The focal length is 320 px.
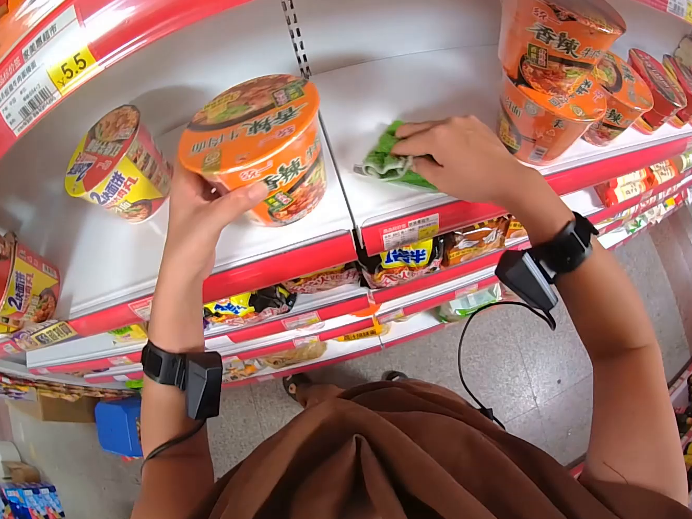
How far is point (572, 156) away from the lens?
0.339m

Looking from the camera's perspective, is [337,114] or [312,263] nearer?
[312,263]

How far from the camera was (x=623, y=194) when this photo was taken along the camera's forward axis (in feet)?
1.874

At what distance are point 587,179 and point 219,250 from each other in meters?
0.497

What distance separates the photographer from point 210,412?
26.4 cm

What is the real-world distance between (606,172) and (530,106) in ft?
0.671

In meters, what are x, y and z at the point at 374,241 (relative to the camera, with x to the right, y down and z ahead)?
(0.031, -0.019, 0.348)

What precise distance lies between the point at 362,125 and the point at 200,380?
13.49 inches

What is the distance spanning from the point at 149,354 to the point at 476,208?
38.2 cm

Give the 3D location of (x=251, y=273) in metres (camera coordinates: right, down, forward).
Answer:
(-0.105, 0.016, 0.345)

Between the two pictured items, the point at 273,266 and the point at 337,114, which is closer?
the point at 273,266

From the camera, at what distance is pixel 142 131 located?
0.332 m

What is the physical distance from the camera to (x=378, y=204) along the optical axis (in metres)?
0.341

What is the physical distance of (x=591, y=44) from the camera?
0.169 metres

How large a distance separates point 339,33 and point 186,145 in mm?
292

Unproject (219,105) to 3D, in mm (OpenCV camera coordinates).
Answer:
(-124, -148, 270)

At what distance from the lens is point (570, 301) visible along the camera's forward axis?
0.254 metres

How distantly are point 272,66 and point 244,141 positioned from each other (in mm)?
259

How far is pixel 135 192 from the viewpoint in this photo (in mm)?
327

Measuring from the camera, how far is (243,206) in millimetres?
245
